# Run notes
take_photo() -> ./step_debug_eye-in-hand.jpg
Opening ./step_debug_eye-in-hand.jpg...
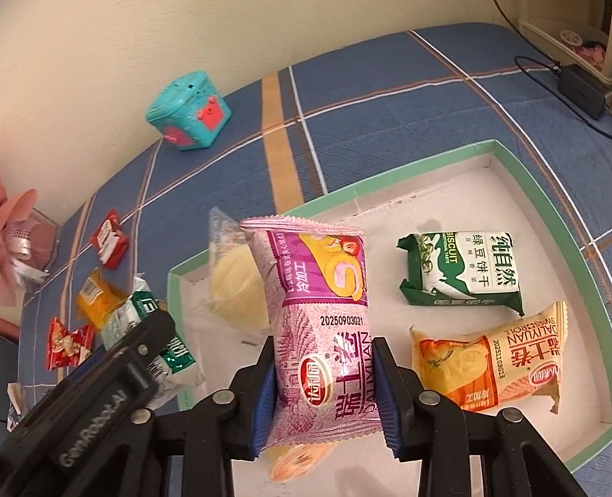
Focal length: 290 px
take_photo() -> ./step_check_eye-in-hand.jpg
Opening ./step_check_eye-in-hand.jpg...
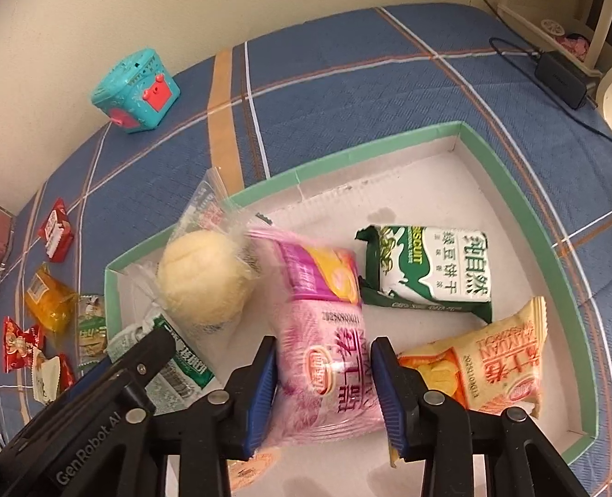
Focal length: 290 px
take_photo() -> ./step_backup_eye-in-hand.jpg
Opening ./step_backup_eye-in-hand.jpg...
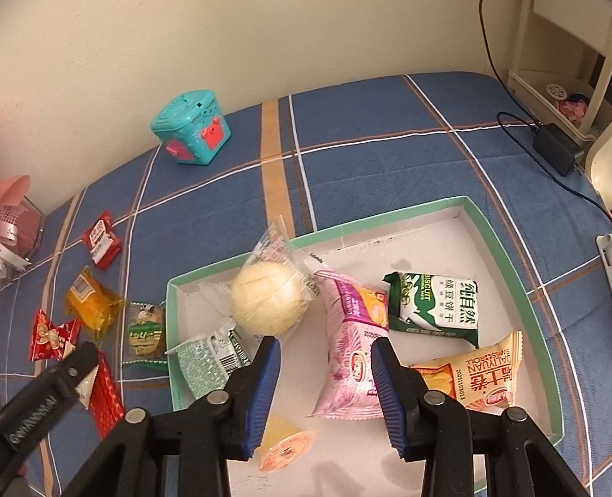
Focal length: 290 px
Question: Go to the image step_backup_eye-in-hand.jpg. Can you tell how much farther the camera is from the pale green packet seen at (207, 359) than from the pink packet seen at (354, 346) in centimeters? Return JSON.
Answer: {"result_cm": 3.1}

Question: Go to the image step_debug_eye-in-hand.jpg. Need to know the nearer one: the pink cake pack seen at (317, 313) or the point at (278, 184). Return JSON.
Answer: {"result": "pink cake pack seen at (317, 313)"}

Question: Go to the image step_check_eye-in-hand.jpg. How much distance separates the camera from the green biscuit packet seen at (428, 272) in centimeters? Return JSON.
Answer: {"result_cm": 13.4}

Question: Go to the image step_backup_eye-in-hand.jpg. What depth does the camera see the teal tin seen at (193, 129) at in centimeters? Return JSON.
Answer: {"result_cm": 31.9}

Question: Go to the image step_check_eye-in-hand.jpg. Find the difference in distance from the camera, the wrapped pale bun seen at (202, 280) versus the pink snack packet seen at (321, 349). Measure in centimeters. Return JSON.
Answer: {"result_cm": 3.6}

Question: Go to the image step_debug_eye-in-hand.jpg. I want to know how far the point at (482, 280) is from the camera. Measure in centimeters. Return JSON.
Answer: {"result_cm": 14.0}

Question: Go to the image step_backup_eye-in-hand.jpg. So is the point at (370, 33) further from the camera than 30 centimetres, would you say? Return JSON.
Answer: {"result": true}

